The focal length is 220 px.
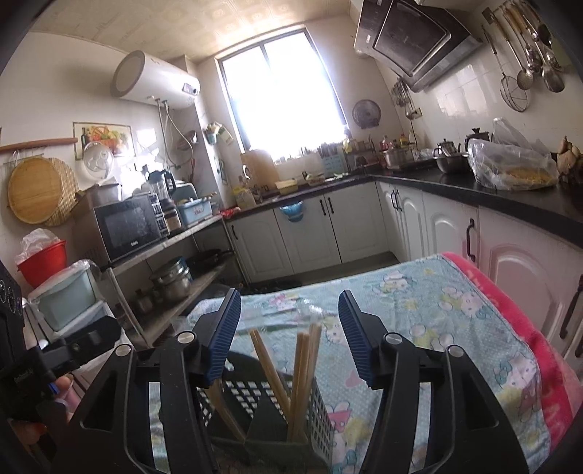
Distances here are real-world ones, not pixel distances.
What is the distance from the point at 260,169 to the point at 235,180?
294 millimetres

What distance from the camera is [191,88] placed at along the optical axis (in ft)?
5.241

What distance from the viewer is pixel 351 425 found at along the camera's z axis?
201 mm

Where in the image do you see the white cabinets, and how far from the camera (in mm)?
(437,222), 702 mm

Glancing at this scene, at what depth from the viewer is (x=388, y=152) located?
1413 millimetres

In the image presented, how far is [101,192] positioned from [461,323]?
50.98 inches

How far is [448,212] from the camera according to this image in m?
0.596

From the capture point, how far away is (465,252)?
52.6 cm

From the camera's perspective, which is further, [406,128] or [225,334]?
[406,128]

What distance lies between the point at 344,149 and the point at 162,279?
6.137 feet

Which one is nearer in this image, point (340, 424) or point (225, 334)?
point (225, 334)

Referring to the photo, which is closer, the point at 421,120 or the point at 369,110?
the point at 421,120

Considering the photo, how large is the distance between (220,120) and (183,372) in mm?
2558

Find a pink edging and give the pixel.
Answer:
[510,302]

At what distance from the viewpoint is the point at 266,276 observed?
6.355ft

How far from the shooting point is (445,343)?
0.856ft

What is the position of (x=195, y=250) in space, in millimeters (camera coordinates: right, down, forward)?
(-856, 99, 1903)

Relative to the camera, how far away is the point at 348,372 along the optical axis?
0.294 meters

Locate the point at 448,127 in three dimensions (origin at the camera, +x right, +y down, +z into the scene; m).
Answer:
(1.051, -0.746, 1.064)
